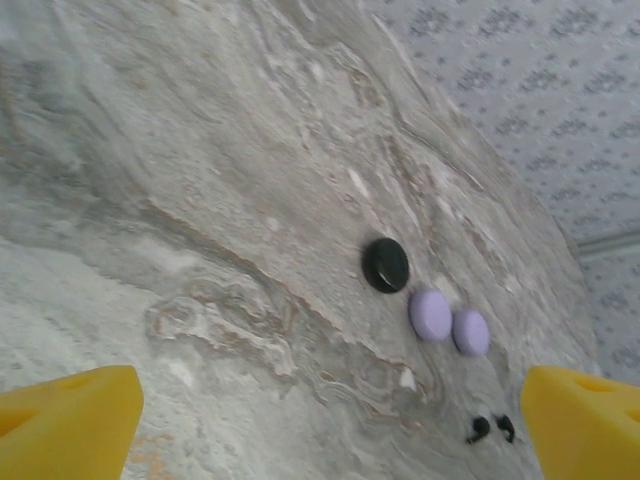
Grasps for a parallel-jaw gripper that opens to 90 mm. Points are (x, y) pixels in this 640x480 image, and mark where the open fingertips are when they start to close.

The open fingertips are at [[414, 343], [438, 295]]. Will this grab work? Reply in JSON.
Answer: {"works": true}

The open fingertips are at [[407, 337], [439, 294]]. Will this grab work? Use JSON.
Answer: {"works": true}

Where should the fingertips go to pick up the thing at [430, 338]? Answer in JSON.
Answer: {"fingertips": [[417, 278], [432, 353]]}

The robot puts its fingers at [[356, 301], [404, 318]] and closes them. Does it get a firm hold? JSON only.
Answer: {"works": false, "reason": "misses"}

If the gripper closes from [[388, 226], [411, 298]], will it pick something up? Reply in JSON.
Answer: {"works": false, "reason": "slips"}

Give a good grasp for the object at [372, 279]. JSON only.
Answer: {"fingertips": [[369, 229], [391, 307]]}

